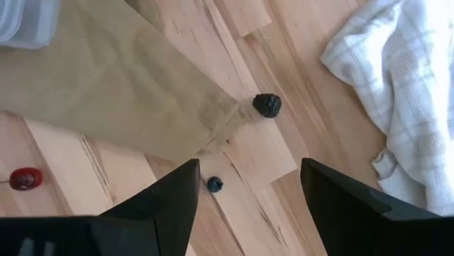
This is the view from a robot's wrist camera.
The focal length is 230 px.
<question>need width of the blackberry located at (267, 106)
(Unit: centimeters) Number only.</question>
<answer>2.7</answer>
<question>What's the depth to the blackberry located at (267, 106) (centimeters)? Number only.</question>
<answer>21.5</answer>
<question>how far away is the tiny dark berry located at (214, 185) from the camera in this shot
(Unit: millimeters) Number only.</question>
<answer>223</answer>
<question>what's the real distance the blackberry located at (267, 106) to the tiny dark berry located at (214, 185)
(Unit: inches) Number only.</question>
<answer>3.6</answer>
